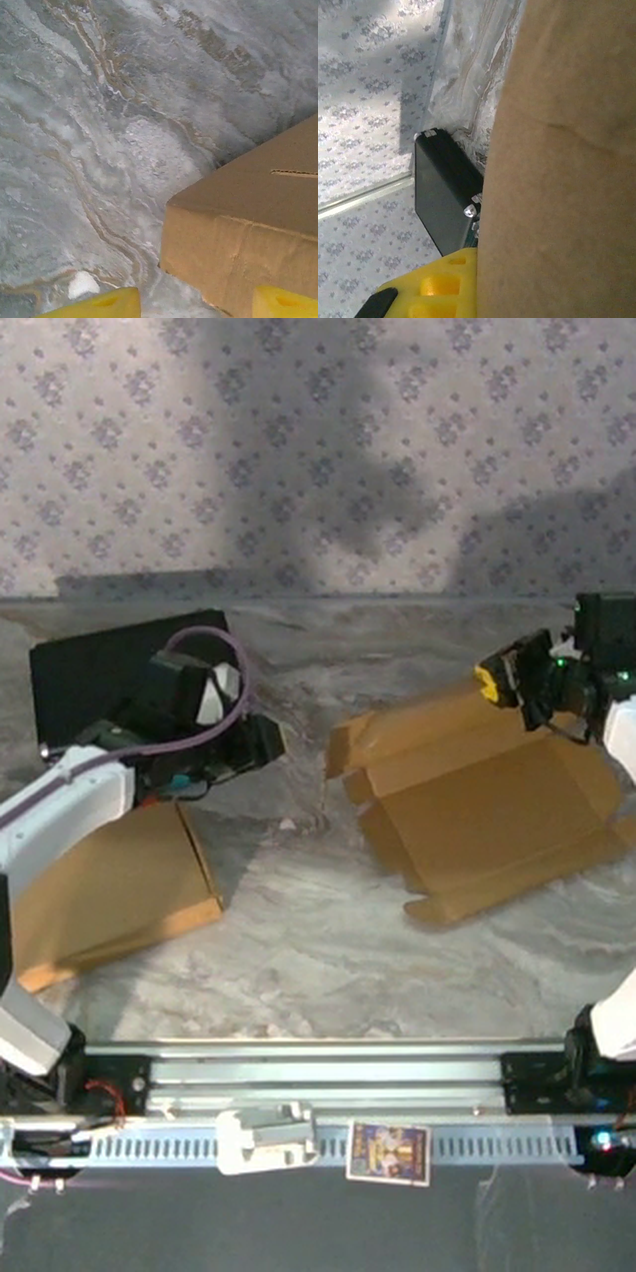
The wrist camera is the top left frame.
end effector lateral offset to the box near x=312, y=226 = right 5.5 cm
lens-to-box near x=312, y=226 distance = 14.4 cm
